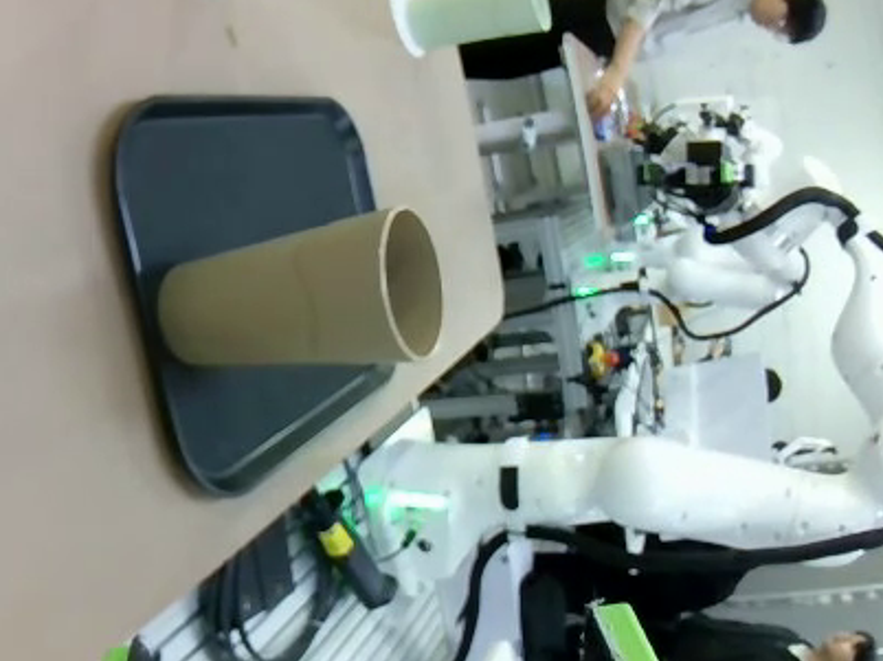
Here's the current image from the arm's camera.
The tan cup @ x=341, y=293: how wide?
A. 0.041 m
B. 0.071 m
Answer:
B. 0.071 m
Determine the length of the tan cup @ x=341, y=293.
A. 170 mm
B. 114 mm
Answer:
A. 170 mm
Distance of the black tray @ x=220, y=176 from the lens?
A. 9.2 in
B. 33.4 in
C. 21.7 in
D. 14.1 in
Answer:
C. 21.7 in
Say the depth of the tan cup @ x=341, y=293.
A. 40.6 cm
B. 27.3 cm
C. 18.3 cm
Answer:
A. 40.6 cm
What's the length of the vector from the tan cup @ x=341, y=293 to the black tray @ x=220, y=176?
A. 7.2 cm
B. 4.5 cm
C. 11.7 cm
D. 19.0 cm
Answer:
D. 19.0 cm
